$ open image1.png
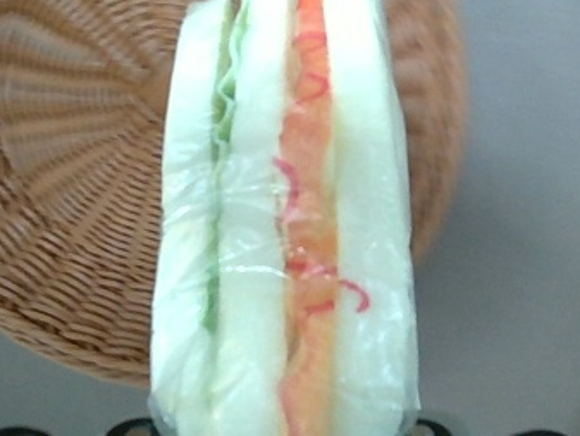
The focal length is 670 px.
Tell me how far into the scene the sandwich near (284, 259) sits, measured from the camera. 121 millimetres
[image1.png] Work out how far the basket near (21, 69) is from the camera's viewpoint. 372 millimetres
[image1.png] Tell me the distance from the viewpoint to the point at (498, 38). 332 millimetres
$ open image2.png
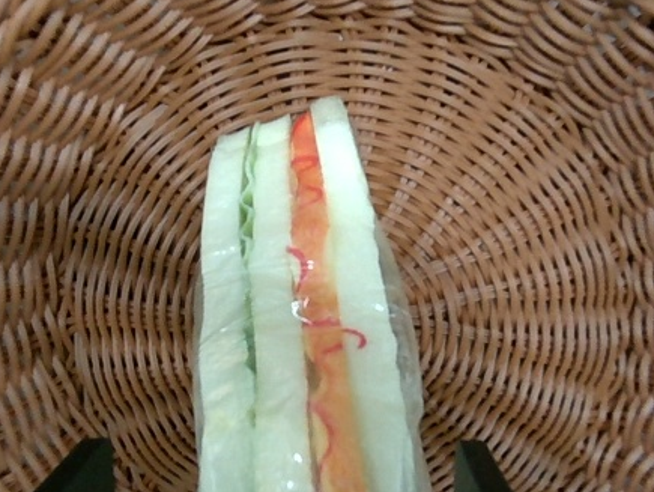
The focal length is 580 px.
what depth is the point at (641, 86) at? 185 millimetres
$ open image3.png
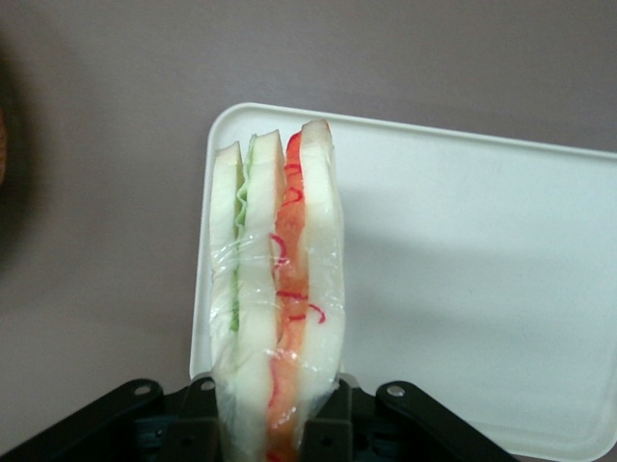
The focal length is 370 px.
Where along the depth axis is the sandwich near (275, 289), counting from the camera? 109 millimetres
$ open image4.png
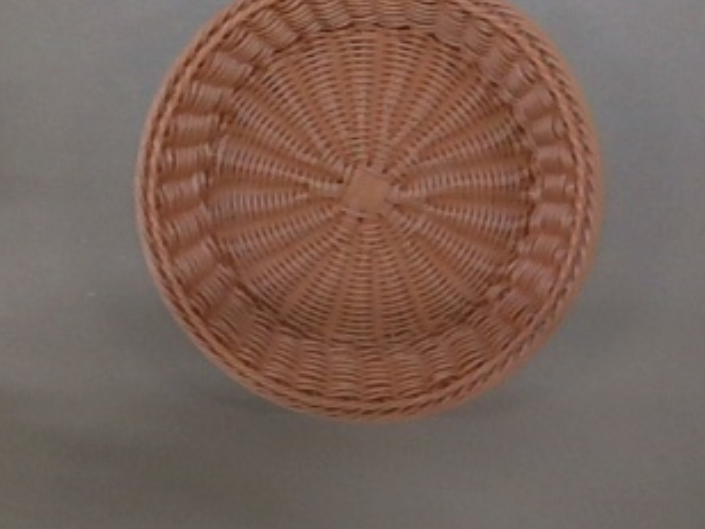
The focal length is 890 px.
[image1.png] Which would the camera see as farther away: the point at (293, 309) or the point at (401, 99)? The point at (401, 99)
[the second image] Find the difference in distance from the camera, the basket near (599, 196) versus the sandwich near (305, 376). 82 millimetres
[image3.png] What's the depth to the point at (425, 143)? 297 millimetres
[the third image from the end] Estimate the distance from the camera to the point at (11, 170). 196 millimetres
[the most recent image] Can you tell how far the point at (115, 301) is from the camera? 636 millimetres
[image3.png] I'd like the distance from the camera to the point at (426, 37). 285 millimetres
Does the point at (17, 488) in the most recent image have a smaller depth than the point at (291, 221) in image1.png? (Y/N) N
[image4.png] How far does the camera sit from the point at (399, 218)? 610 millimetres
